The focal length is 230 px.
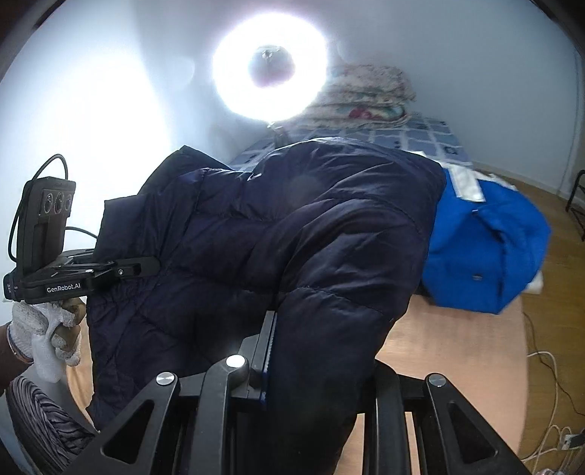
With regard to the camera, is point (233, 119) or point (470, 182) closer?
point (470, 182)

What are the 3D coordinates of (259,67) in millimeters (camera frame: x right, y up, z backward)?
(-94, 474, -528)

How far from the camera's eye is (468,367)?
19.6 cm

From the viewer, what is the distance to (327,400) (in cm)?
6.6

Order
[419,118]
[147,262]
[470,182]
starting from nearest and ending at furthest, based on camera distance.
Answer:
[147,262]
[470,182]
[419,118]

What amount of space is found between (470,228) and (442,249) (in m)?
0.06

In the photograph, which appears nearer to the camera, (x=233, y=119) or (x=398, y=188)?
(x=398, y=188)

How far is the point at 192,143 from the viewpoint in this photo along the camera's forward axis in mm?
807

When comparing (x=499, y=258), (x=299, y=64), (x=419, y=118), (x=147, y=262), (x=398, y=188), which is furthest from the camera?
(x=419, y=118)

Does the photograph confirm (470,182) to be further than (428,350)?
Yes

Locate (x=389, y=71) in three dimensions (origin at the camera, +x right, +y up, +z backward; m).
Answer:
(0.422, 0.753, -0.796)

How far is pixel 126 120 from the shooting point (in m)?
0.53

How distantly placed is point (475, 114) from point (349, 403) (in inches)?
66.99

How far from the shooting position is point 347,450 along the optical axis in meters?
0.17

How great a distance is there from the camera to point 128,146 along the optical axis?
568mm

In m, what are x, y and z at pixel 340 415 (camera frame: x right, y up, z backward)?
(0.017, -0.061, -0.064)

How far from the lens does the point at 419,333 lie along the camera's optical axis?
25.4cm

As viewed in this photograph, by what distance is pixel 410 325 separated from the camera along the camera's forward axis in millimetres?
267

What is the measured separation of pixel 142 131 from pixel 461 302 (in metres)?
0.91

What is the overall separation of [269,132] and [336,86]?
0.47 m

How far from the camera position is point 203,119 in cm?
82.4

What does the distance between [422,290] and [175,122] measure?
34.87 inches

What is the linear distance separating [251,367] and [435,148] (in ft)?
3.22
